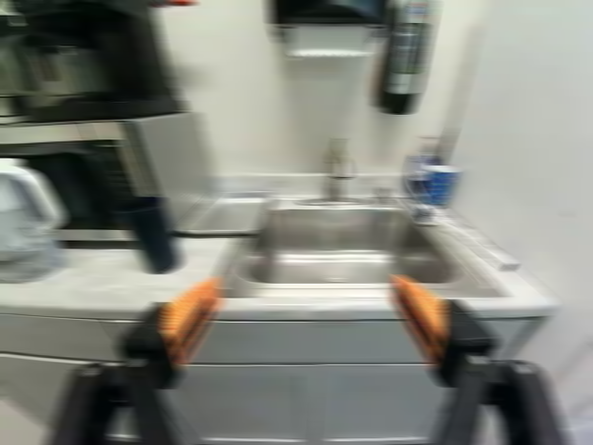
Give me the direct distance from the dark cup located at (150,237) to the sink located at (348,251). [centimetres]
61.7
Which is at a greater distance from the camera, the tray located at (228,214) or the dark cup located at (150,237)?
tray
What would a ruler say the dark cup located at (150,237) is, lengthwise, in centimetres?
17.1
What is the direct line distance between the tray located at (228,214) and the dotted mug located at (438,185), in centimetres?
70.2
